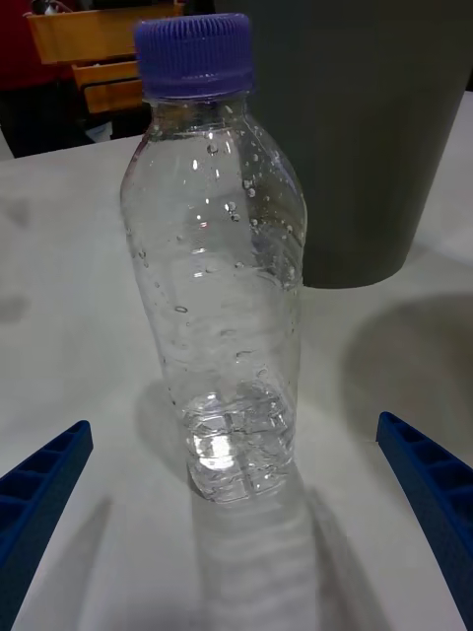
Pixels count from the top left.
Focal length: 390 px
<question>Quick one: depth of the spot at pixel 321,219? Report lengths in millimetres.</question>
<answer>around 303 mm</answer>
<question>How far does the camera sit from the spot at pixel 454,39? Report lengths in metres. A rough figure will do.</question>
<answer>around 0.23 m</answer>
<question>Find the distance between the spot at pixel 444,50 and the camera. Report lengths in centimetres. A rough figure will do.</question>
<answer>around 23 cm</answer>
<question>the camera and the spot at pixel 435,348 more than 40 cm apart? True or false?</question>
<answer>false</answer>
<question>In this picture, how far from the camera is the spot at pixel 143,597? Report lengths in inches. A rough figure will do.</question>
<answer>around 7 in</answer>
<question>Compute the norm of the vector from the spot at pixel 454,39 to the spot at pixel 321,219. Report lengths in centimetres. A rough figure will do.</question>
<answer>around 13 cm</answer>
